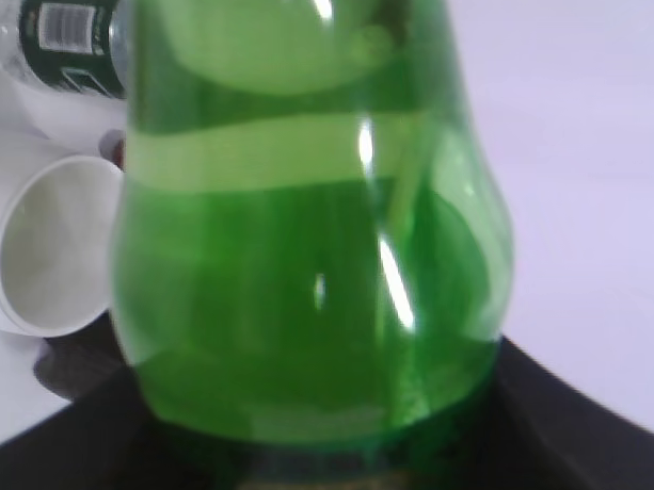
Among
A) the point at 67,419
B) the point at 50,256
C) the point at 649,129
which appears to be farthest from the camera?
the point at 649,129

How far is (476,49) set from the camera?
40.4 centimetres

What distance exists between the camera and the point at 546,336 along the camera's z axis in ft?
1.265

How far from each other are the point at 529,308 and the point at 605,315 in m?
0.050

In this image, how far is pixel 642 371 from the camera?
1.197ft

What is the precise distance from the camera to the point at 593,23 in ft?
1.239

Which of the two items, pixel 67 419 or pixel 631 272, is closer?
pixel 67 419

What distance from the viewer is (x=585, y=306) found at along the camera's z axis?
0.378m

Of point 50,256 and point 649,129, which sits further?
point 649,129

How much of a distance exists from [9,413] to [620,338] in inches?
14.54

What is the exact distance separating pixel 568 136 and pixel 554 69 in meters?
0.052

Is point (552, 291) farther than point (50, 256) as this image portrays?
Yes

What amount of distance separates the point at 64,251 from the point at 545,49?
1.159ft

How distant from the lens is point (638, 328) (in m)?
0.367

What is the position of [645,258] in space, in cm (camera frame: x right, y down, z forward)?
(22.3, 0.9, 36.7)

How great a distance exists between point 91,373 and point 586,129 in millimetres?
357

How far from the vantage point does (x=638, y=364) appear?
14.40 inches

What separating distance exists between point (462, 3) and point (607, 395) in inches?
12.26

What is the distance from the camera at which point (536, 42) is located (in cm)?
39.1

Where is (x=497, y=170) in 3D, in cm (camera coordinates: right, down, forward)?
(13.1, -5.7, 39.9)

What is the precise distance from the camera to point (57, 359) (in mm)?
250

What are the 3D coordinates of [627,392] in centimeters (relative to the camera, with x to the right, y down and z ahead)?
(20.8, 10.2, 36.7)

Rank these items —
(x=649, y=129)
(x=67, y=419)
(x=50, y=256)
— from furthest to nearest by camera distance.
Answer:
1. (x=649, y=129)
2. (x=50, y=256)
3. (x=67, y=419)
